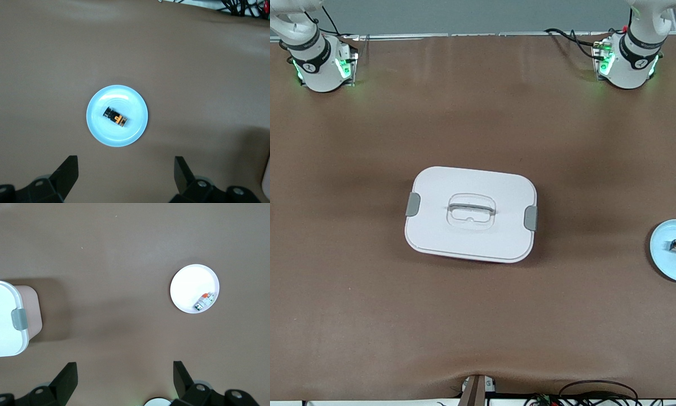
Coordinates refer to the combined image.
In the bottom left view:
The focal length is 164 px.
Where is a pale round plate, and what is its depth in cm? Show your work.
Position in the image: (187, 285)
Opposite edges: (176, 307), (212, 270)
Size in pixels = √((212 - 176)² + (307 - 270)²) = 52 px
Actual size ≈ 18.8 cm
Depth = focal length × actual size / size in pixels = 164 × 18.8 / 52 = 59.3 cm
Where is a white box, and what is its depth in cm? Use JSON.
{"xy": [8, 326], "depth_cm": 49.2}
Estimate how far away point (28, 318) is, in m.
0.541
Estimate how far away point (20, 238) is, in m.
0.591
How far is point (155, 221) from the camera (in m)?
0.582
